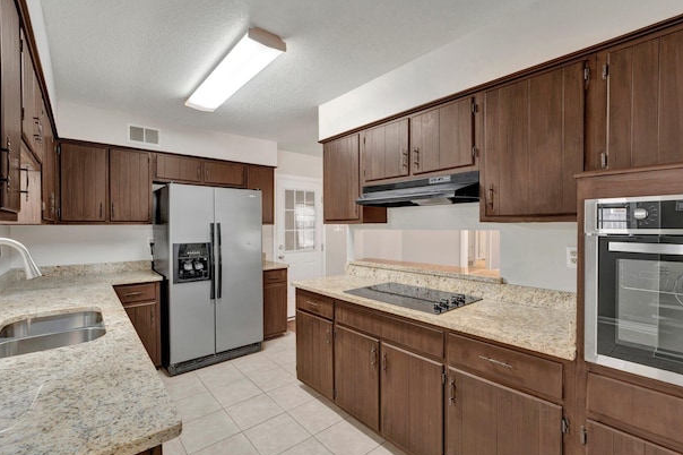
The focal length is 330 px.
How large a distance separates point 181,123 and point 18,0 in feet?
8.68

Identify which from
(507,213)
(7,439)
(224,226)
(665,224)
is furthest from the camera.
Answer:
(224,226)

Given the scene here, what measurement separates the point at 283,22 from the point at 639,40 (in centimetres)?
176

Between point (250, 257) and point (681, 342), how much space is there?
131 inches

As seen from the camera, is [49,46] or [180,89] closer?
[49,46]

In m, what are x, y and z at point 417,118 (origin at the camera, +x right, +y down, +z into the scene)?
(0.56, -0.80, 2.42)

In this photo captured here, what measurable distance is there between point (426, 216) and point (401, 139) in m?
0.66

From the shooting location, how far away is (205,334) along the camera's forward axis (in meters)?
3.33

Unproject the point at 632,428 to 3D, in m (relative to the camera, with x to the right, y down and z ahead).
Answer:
(1.08, 0.75, 1.21)

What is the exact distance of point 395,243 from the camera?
12.9 feet

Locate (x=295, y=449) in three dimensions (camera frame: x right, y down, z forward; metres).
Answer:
(-0.30, 1.45, 2.12)

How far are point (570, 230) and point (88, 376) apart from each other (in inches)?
94.9

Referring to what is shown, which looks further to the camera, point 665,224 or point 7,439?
point 665,224

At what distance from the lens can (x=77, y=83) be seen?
2.71 meters

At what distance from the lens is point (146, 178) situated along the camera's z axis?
3.52 m

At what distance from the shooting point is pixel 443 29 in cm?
206

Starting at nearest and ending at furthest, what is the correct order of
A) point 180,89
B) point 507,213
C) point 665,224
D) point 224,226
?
point 665,224
point 507,213
point 180,89
point 224,226

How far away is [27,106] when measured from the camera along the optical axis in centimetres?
145

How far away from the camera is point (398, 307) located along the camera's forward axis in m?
2.00

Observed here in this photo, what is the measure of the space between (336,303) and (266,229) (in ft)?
8.27

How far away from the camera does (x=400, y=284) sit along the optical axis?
8.86ft

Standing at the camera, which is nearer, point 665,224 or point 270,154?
point 665,224

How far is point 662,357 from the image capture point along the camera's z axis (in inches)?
45.7
